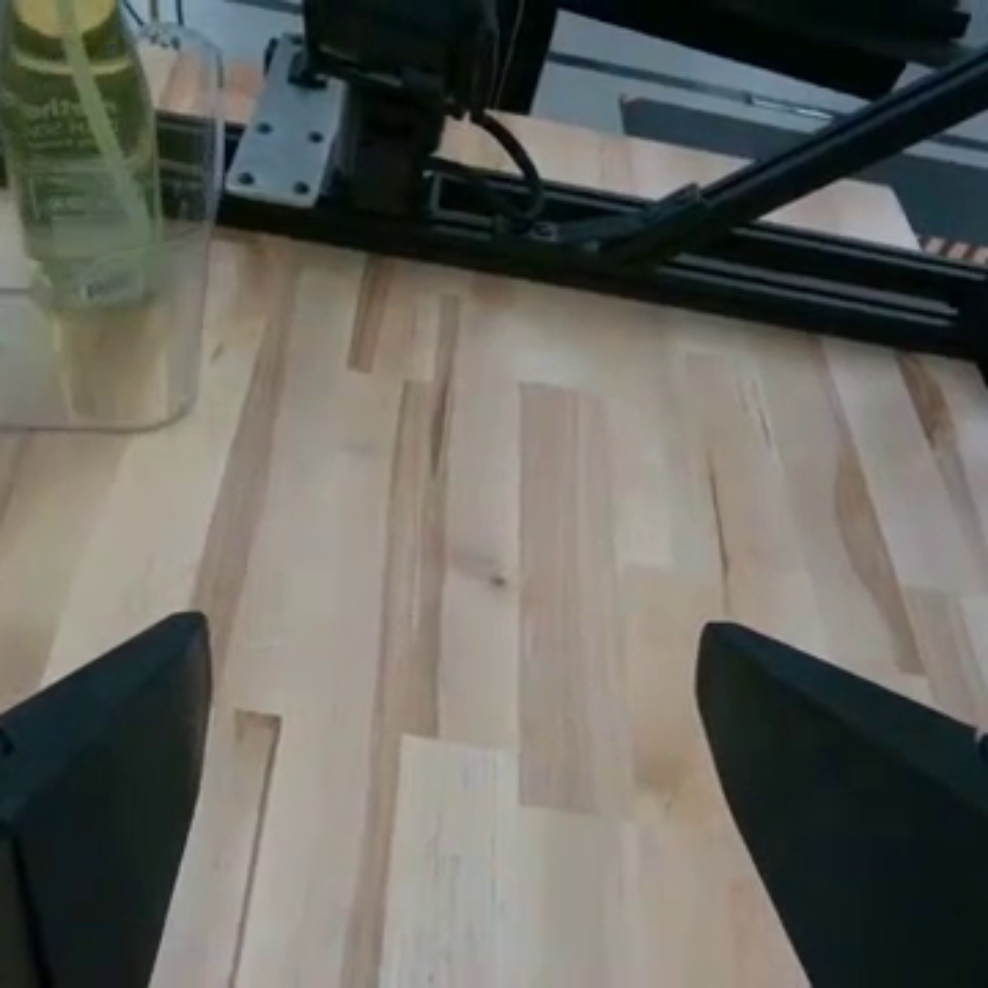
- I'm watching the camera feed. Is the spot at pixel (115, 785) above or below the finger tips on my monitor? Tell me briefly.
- In the picture, the spot at pixel (115, 785) is below the finger tips.
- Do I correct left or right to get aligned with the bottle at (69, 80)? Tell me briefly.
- Left for the bottle at (69, 80).
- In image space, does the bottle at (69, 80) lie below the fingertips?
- No.
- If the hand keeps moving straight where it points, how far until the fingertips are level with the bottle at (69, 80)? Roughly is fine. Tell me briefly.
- About 28 centimetres, forward only.
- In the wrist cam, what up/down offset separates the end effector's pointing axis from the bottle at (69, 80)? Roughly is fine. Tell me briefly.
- Estimate: 9 centimetres up.
